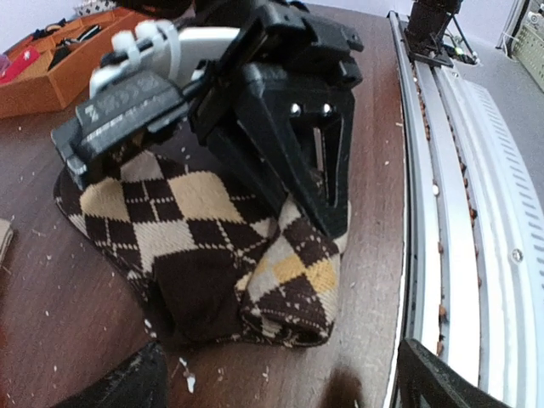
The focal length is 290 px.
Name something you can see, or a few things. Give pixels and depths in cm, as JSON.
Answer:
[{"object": "table", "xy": [51, 280], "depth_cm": 13.7}]

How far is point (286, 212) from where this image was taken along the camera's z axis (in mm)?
136

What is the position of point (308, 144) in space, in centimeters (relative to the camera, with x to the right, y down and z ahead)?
(1.7, -3.9, 16.1)

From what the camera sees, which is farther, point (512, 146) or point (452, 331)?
point (512, 146)

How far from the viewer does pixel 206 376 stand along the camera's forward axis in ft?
0.383

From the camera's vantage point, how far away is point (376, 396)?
112mm

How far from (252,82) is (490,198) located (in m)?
0.198

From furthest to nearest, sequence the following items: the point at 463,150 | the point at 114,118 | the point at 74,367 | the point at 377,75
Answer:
the point at 377,75
the point at 463,150
the point at 74,367
the point at 114,118

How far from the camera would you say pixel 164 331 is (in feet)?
0.420

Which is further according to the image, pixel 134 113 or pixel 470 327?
pixel 470 327

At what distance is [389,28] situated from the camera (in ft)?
1.373

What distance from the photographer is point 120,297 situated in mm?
136

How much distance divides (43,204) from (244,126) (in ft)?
0.588

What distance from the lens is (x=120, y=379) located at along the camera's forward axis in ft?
0.207

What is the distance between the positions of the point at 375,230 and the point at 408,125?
0.428 feet

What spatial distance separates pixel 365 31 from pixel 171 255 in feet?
1.487

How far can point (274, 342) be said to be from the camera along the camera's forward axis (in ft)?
0.406

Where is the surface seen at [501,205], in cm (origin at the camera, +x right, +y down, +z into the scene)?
(17.5, -0.5, 18.0)
